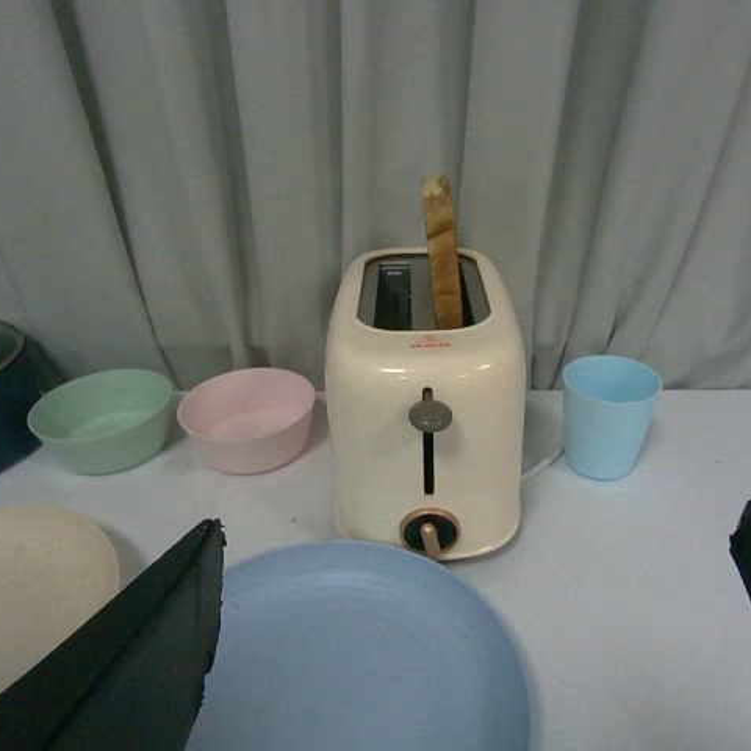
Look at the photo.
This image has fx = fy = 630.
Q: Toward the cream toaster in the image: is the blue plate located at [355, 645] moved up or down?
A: up
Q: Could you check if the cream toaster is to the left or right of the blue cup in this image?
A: left
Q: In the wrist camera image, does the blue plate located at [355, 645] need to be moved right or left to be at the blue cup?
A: right
